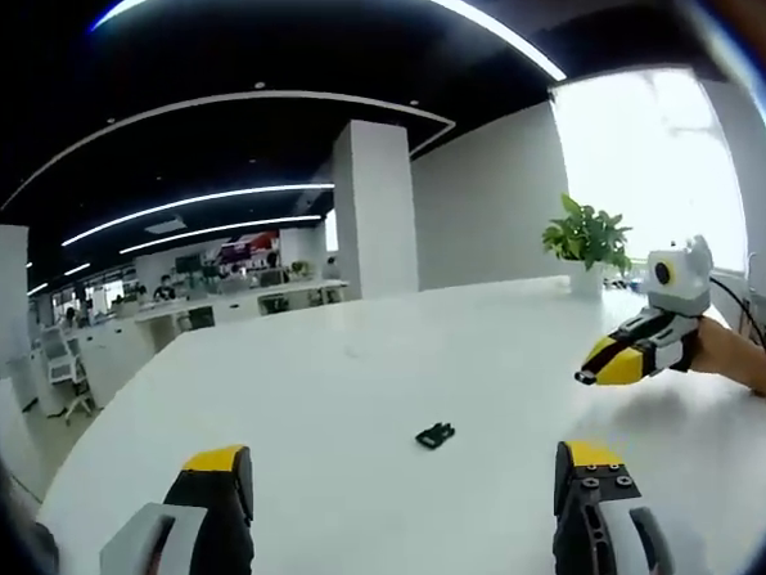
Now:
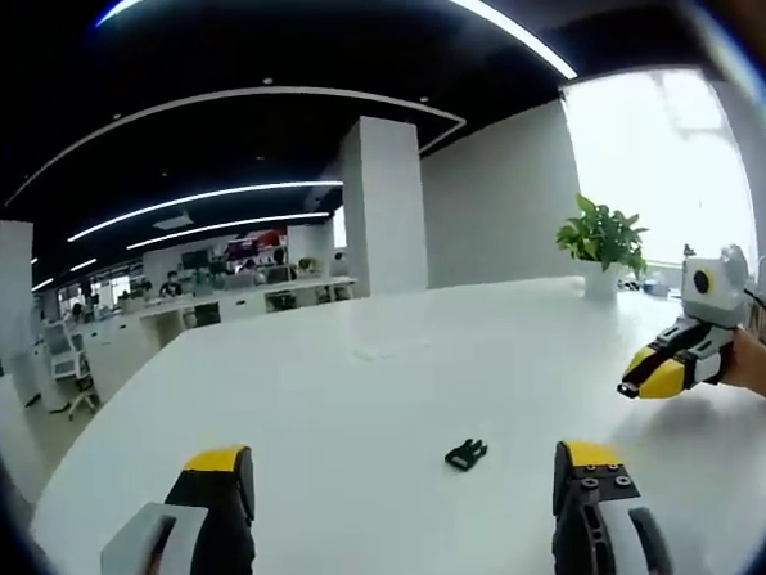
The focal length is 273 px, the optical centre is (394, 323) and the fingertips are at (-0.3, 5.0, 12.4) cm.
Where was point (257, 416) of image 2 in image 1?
[252, 414]
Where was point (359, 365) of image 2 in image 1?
[347, 361]
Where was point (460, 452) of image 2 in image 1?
[430, 433]
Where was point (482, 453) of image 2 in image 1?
[450, 434]
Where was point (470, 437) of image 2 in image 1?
[440, 421]
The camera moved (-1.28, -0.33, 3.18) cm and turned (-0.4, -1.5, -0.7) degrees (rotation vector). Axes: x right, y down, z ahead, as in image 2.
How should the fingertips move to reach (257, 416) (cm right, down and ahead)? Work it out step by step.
Same point in image 1: (252, 414)
Lens distortion: too large to triangulate
Depth by eye ≈ 24.2 cm
Right of the camera ≈ -14.0 cm
Down from the camera ≈ 9.5 cm
Offset = (right, down, depth) - fingertips = (-14.0, 9.5, 24.2) - (-0.3, 5.0, 12.4) = (-13.7, 4.5, 11.8) cm
Between the fingers? no
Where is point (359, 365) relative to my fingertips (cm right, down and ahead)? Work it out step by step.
Same point in image 1: (347, 361)
Lens distortion: small
With the camera's turn undone = (347, 361) rotated by (0.4, 1.5, 0.7) degrees = (354, 358)
Parallax in y = 358 - 365 = -7 px, too small to triangulate
Depth by eye ≈ 36.7 cm
Right of the camera ≈ -4.9 cm
Down from the camera ≈ 5.8 cm
Offset = (right, down, depth) - fingertips = (-4.9, 5.8, 36.7) - (-0.3, 5.0, 12.4) = (-4.6, 0.8, 24.3) cm
Between the fingers? no
